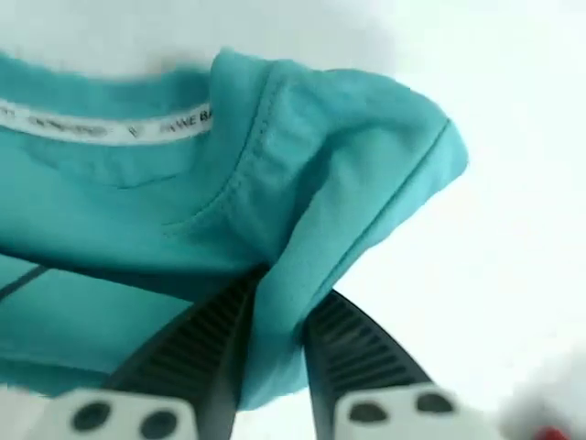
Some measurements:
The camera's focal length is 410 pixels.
Any idea how far the spot at pixel (191,138) is from the spot at pixel (486,397)? Answer in centimetres. A rough figure will do. Write numbers in words.
Eighteen centimetres.
Any idea how far the spot at pixel (451,50) is from the spot at pixel (149,352)? Answer in centimetres. A rough figure will do. Write numbers in words.
Fifteen centimetres.
Any idea how far the spot at pixel (368,410) is from the spot at pixel (493,305)? Answer in centimetres. A rough figure will do. Write numbers in words.
Fourteen centimetres.
Is the spot at pixel (451,50) more distant from the camera than 10 centimetres? Return a boolean.
True
